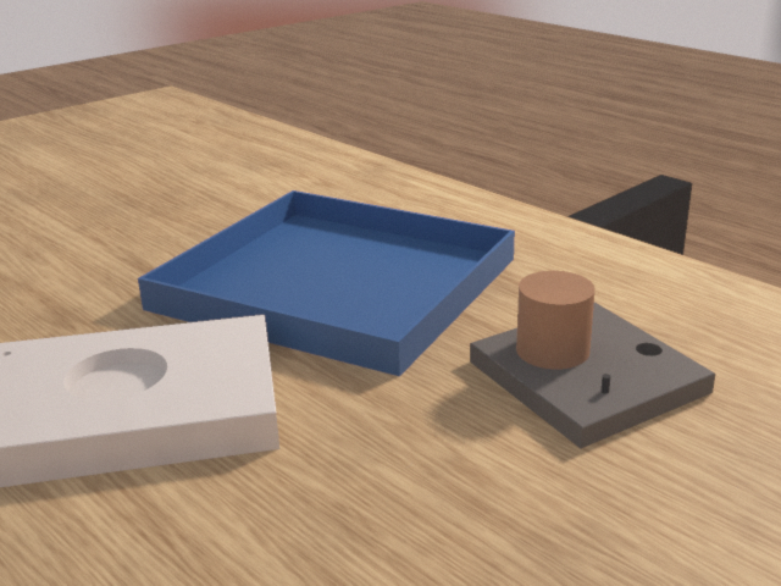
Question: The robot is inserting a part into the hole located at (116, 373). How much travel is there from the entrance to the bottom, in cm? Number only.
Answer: 0.9

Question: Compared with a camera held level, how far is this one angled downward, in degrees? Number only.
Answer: 27

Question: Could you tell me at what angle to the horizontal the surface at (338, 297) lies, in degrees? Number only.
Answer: 0

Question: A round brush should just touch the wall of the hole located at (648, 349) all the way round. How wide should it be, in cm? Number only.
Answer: 1.4

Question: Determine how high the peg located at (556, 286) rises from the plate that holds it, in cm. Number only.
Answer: 3.7

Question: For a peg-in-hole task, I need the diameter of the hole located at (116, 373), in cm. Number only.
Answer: 4.7

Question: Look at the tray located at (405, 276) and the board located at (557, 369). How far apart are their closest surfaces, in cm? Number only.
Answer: 2.7

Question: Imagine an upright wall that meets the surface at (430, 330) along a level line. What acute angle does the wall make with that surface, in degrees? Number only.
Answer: 0

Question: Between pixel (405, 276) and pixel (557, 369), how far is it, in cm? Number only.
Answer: 14.8

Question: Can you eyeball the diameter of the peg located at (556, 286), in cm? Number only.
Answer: 3.8

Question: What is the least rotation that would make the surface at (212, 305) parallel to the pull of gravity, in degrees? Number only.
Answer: 0

